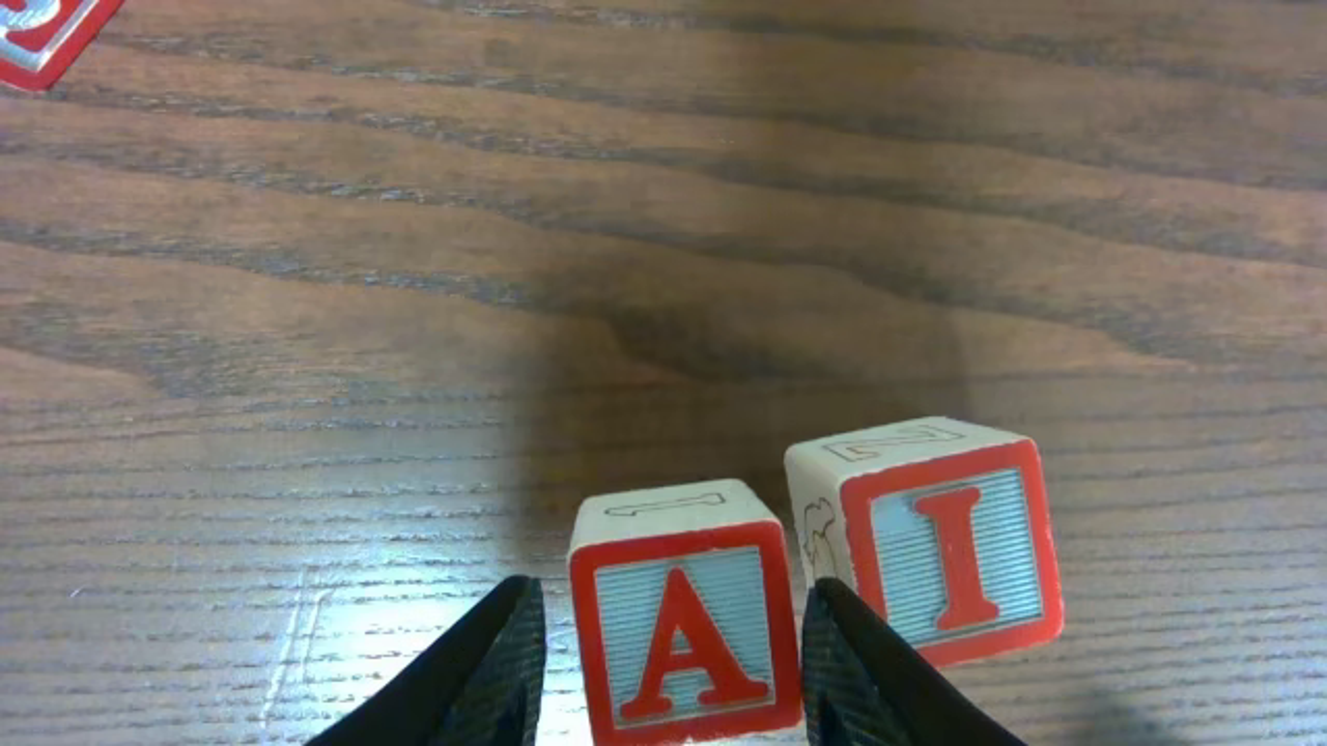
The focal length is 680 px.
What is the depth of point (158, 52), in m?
0.11
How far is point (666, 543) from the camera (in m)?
0.09
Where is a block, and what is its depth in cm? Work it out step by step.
Location: (679, 556)
Endpoints: (578, 627), (790, 600)
Size in the image = √((790 - 578)² + (627 - 600)²) = 214 px
Actual size ≈ 2.9 cm
Depth = focal length × actual size / size in the image = 680 × 2.9 / 214 = 9.2 cm
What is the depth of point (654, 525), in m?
0.09
